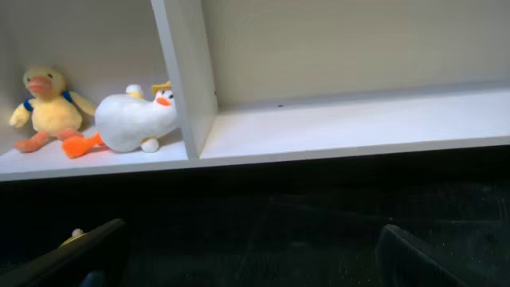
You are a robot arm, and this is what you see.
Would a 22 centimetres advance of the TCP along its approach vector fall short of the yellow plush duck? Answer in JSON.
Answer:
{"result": true}
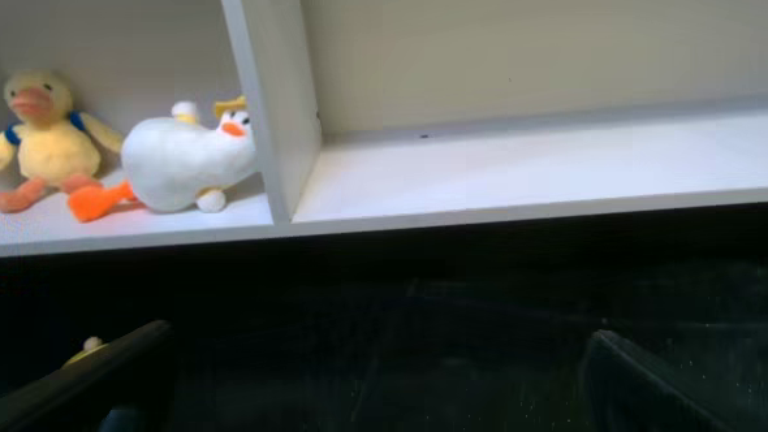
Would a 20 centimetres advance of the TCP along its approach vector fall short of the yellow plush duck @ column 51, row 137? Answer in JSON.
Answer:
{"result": true}
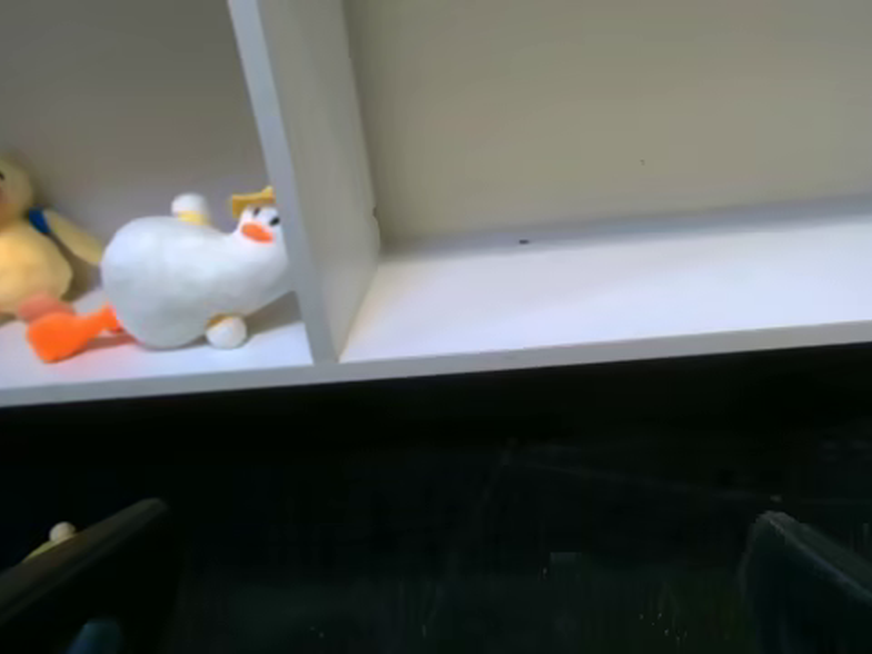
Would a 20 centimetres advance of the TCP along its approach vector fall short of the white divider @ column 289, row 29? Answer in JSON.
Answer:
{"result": true}
